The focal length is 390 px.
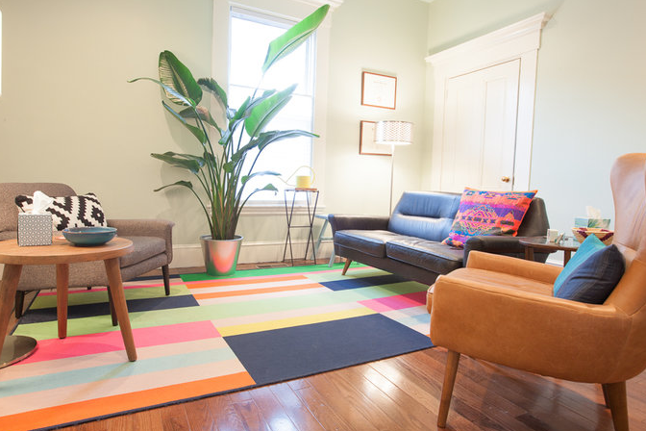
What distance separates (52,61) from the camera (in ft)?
10.3

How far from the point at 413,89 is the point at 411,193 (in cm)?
187

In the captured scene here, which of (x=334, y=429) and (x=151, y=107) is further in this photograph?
(x=151, y=107)

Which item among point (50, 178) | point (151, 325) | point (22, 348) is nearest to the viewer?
point (22, 348)

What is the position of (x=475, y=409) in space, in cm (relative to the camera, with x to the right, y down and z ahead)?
(57, 73, 151)

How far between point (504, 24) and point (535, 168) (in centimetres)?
154

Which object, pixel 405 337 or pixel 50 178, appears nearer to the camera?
pixel 405 337

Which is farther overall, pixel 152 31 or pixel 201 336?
pixel 152 31

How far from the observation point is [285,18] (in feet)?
13.4

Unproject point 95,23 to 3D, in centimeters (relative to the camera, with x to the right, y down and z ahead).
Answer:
(-193, -163, 328)

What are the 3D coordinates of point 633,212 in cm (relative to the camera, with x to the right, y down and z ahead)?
(109, -1, 142)

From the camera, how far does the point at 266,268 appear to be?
380 centimetres

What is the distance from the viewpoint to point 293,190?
3.98 meters

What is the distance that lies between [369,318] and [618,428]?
53.0 inches

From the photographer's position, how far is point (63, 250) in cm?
150

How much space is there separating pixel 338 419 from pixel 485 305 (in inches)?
25.4

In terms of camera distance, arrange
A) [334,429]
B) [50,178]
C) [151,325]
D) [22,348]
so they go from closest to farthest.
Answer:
[334,429] → [22,348] → [151,325] → [50,178]

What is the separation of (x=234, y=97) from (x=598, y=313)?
11.7 feet

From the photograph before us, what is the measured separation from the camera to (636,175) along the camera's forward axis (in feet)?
4.90

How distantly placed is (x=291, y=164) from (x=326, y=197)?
0.55 m

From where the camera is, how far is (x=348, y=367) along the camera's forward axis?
1796mm

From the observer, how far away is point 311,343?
6.67 ft

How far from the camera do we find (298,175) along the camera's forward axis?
13.1 ft
